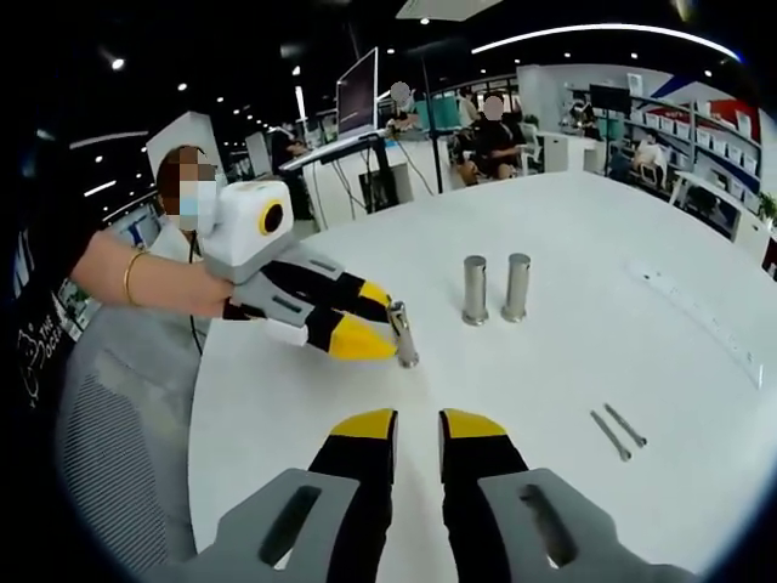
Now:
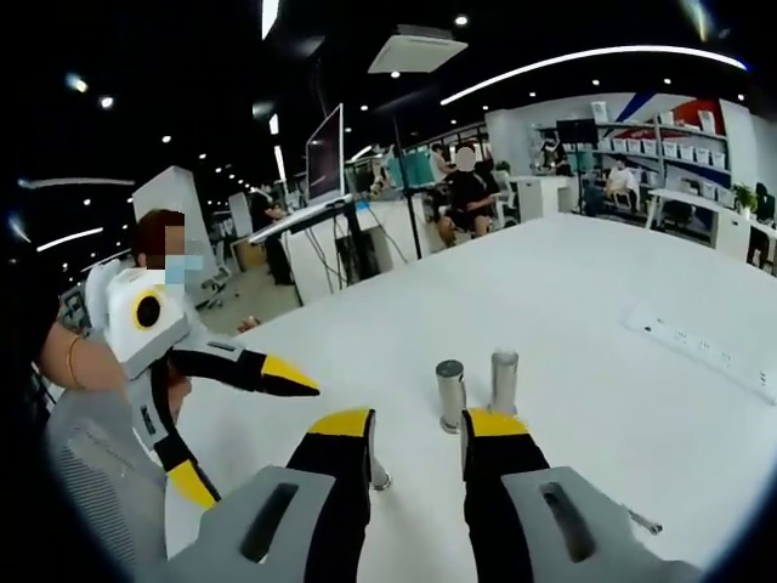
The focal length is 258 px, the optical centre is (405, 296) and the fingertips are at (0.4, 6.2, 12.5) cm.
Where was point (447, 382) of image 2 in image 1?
[472, 272]
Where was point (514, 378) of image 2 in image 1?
[526, 280]
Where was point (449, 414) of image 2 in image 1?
[470, 307]
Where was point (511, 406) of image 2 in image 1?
[522, 309]
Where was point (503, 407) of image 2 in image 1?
[515, 304]
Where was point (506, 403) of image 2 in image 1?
[518, 305]
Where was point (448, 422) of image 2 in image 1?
[469, 314]
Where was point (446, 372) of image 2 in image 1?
[471, 263]
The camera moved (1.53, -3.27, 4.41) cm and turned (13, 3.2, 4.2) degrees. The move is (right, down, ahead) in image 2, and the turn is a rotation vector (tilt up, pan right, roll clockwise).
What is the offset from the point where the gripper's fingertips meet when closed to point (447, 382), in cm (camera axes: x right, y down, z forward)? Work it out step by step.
Match in image 1: (472, 272)
Lens distortion: too large to triangulate
Estimated depth: about 16.3 cm
Right of the camera: about 2.8 cm
Down from the camera: about 5.7 cm
Offset = (right, down, depth) - fingertips = (2.8, 5.7, 16.3) - (0.4, 6.2, 12.5) = (2.4, -0.5, 3.8) cm
If I closed now, would that point be between the fingertips? no
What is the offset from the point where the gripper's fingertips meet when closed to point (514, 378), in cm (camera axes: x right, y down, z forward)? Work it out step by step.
Match in image 1: (526, 280)
Lens distortion: too large to triangulate
Estimated depth: about 16.3 cm
Right of the camera: about 7.6 cm
Down from the camera: about 5.7 cm
Offset = (right, down, depth) - fingertips = (7.6, 5.7, 16.3) - (0.4, 6.2, 12.5) = (7.2, -0.5, 3.8) cm
If I closed now, would that point be between the fingertips? no
